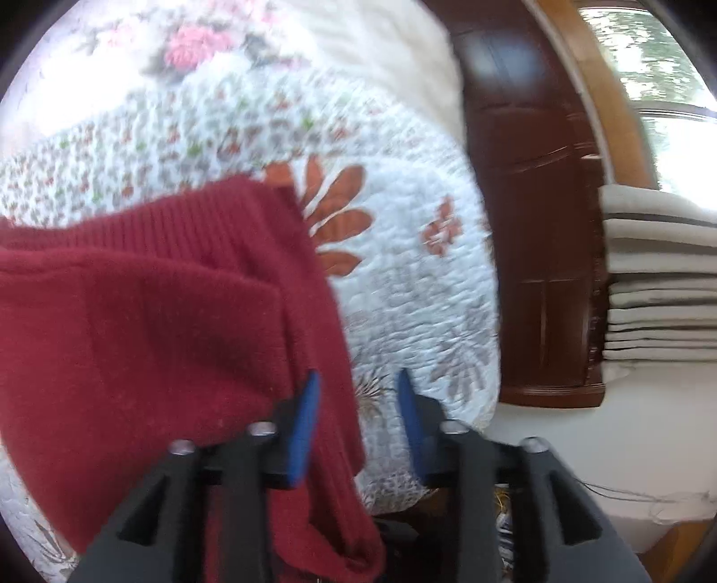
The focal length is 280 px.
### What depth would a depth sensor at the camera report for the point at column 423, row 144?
Approximately 28.5 centimeters.

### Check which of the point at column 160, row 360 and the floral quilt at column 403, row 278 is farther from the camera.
The floral quilt at column 403, row 278.

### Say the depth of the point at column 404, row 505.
Approximately 40.9 centimeters.

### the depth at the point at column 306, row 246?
Approximately 19.2 centimeters.

